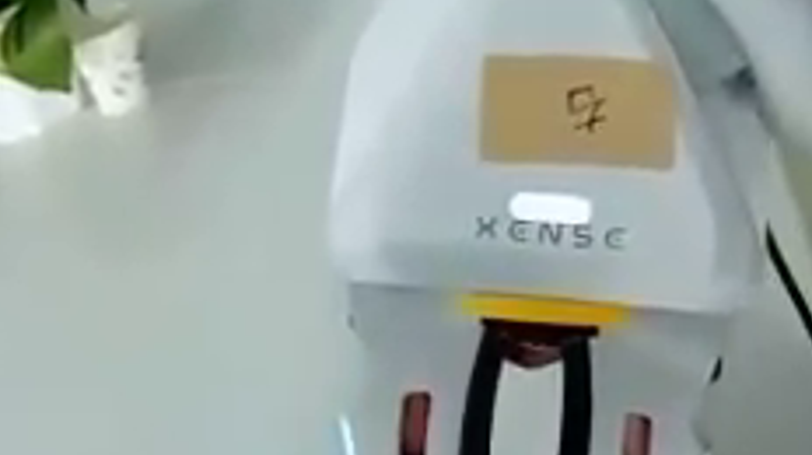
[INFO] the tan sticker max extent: 1 inch
